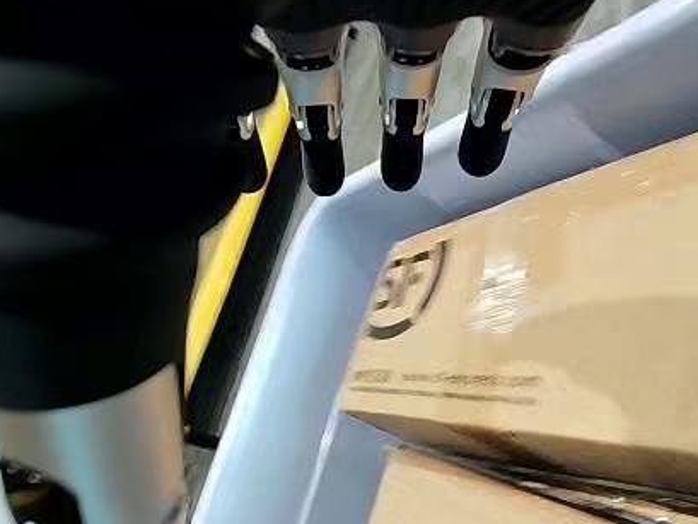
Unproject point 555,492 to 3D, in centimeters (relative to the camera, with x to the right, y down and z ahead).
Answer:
(11.1, 12.4, 28.2)

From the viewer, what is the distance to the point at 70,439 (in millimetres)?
67

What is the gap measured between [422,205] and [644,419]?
0.789ft

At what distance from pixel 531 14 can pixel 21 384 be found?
0.089 m

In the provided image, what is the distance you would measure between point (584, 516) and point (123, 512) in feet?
0.773

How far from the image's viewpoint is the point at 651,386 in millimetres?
216

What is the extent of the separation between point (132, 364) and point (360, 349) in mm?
360

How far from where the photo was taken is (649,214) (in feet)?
0.823

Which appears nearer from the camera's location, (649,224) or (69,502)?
(69,502)

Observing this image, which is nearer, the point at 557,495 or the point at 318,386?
the point at 557,495

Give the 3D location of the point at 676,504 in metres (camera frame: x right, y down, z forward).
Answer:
(0.149, 0.110, 0.235)

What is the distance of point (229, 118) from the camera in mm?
62

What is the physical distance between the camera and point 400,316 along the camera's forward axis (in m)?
0.394

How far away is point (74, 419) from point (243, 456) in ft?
1.208

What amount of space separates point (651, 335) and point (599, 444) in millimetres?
52

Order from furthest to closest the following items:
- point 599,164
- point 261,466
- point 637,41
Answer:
point 261,466, point 599,164, point 637,41

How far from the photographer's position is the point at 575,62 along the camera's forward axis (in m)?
0.261

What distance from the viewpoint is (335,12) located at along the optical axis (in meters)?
0.085

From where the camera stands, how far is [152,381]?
0.068 metres

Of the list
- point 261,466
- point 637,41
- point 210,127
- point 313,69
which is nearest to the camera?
point 210,127

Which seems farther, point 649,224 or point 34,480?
point 649,224

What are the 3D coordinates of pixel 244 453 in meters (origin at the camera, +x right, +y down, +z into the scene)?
(-0.078, 0.145, 0.408)

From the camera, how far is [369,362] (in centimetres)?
40.2
